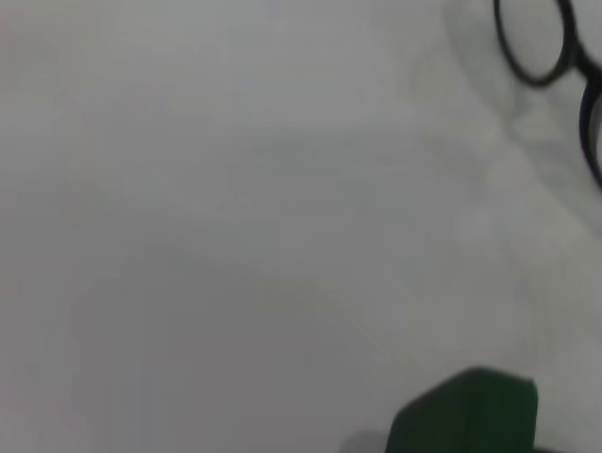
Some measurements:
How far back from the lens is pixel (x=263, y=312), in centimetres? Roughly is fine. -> 31 cm
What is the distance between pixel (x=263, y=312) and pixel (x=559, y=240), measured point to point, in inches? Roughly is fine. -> 5 in
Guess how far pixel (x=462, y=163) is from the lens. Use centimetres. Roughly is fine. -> 34 cm
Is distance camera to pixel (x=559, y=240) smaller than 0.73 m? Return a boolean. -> true
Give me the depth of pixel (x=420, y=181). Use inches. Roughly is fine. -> 13 in
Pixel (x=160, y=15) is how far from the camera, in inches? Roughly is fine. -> 15 in
